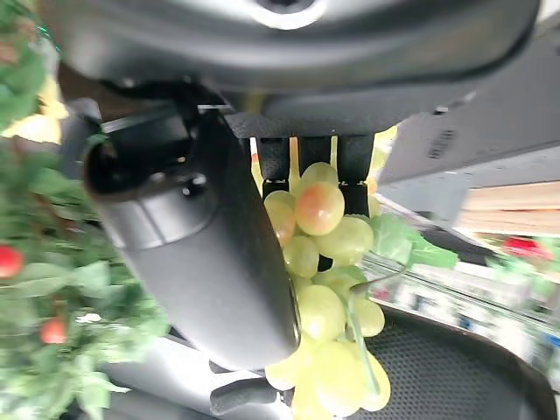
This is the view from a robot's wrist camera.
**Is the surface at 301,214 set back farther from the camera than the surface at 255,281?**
yes

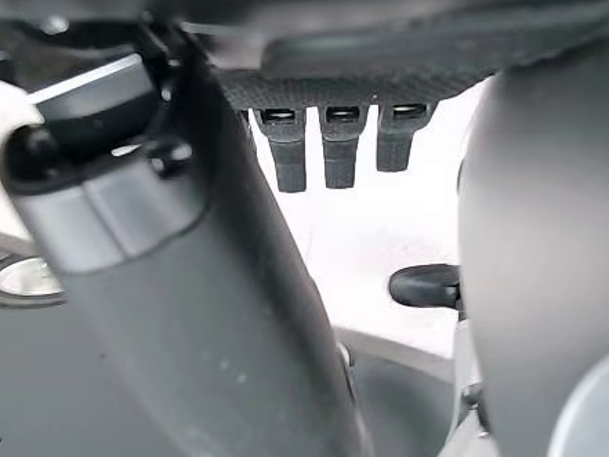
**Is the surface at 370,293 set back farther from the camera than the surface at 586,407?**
yes

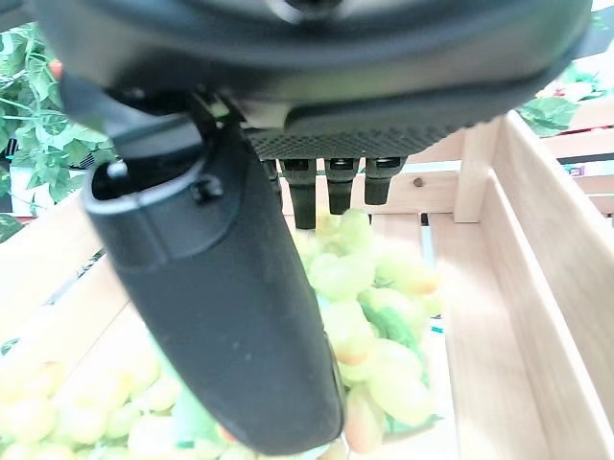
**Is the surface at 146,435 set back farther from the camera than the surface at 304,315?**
yes

